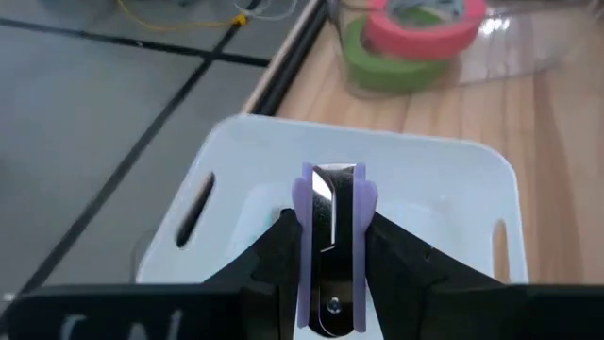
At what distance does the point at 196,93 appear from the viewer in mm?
1646

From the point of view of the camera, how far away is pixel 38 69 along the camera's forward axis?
1968mm

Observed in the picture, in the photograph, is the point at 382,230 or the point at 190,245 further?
the point at 190,245

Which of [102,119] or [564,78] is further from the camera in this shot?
[102,119]

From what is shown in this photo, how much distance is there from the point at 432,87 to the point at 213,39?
1.895 metres

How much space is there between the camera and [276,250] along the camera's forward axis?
73mm

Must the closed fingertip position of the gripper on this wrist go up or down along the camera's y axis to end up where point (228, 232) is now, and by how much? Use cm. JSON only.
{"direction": "down", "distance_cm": 2.9}

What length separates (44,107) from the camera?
5.749 ft

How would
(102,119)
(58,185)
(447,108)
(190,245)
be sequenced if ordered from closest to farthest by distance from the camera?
1. (190,245)
2. (447,108)
3. (58,185)
4. (102,119)

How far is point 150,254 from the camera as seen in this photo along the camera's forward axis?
17.8cm

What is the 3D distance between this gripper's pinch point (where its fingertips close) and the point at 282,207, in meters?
0.151

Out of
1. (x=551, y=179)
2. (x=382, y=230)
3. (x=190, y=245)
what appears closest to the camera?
(x=382, y=230)

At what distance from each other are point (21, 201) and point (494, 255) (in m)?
1.871

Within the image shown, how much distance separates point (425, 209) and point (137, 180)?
4.640ft

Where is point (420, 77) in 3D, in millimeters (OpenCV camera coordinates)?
(119, -97, 313)

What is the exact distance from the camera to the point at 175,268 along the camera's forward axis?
18.8cm

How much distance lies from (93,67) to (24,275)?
130.1 cm

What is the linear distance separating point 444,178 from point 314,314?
154 mm

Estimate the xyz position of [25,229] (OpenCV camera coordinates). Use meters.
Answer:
(-1.204, 0.248, 1.306)

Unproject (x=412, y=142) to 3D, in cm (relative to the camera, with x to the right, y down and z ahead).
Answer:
(6.9, -2.0, 19.6)

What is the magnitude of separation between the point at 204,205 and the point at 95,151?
1618mm

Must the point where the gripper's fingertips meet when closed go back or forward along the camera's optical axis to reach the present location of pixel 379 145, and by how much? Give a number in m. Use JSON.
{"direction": "forward", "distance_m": 0.095}

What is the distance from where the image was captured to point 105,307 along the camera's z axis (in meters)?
0.035

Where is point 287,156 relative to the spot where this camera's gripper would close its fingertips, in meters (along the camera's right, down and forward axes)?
(-0.023, -0.031, 0.124)

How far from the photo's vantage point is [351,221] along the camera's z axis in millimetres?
95

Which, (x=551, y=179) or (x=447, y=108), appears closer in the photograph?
(x=551, y=179)

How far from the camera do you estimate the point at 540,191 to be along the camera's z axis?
250 millimetres
